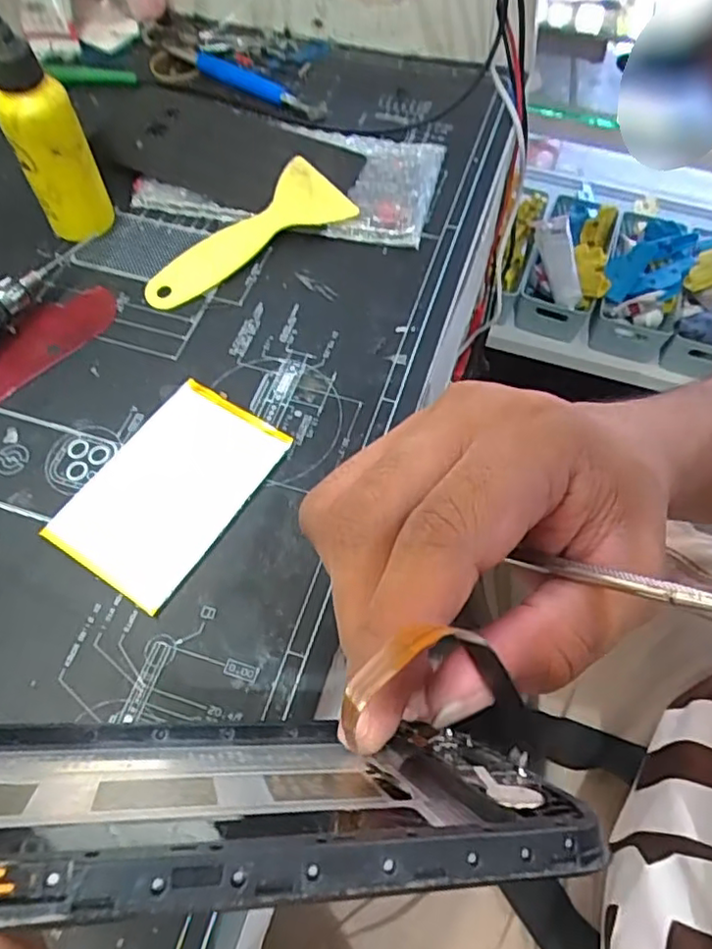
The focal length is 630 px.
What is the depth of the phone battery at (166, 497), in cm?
28.5
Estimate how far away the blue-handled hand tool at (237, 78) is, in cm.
41.9
